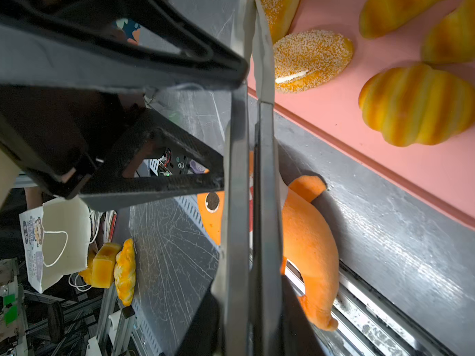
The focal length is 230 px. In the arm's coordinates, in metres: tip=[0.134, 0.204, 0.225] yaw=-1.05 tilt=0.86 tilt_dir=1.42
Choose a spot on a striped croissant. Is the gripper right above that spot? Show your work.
Striped croissant: at (420, 105)
Where the gripper would land: (377, 208)
Gap right in the image ~ 0.045 m
Gap up in the image ~ 0.091 m
Image right, in the arm's axes = (cos(yaw), sin(yaw)) = (cos(-1.05), sin(-1.05)) = (0.498, -0.867)
Image up, in the arm's axes = (-sin(yaw), cos(yaw)) = (0.867, 0.498)
Move = gap right * image right + gap up * image up = 0.045 * (0.498, -0.867) + 0.091 * (0.867, 0.498) = (0.101, 0.006) m
Goal = tip + move = (0.134, 0.204) + (0.101, 0.006) = (0.235, 0.210) m
Length of the move = sqrt(0.101**2 + 0.006**2) = 0.101 m
Lined up (within 0.02 m)? 0.101 >= 0.02, so no
